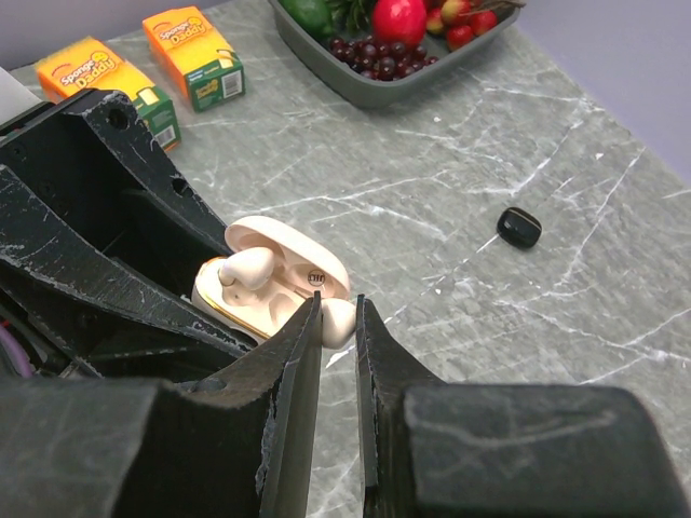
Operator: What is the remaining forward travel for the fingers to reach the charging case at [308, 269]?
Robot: 1.8 cm
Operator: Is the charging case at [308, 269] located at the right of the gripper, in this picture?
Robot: no
